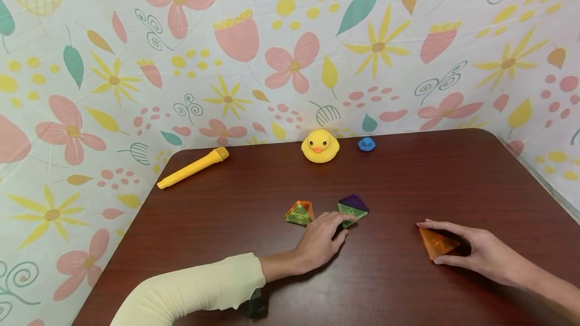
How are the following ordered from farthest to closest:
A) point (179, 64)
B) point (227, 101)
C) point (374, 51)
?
point (227, 101) > point (179, 64) > point (374, 51)

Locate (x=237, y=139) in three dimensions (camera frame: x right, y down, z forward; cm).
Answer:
(-14.8, -8.7, 71.7)

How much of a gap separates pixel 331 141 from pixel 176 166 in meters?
0.529

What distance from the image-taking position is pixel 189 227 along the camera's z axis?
54.7 cm

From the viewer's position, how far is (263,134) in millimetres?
685

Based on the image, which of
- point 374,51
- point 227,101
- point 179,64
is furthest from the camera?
point 227,101

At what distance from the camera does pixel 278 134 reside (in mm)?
684

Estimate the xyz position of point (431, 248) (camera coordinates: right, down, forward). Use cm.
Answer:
(29.0, 18.4, 41.7)

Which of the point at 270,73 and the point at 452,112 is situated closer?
the point at 270,73

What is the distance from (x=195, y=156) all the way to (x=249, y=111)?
1.109 feet

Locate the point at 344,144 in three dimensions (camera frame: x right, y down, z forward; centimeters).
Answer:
(19.8, -6.7, 68.0)

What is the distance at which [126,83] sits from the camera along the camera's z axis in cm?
56.1

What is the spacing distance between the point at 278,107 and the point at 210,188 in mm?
323

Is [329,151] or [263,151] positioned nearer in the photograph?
[329,151]

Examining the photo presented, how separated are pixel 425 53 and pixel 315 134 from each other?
0.296 meters

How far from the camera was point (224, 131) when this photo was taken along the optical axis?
0.677 meters

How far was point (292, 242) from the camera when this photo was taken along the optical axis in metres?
0.483

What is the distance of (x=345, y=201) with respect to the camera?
512mm

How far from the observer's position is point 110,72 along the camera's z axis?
525 mm

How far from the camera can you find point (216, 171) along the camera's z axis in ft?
2.240

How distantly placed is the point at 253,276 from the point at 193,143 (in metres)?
0.557

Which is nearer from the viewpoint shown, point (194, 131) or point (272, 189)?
point (272, 189)

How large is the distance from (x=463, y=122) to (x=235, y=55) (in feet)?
2.100
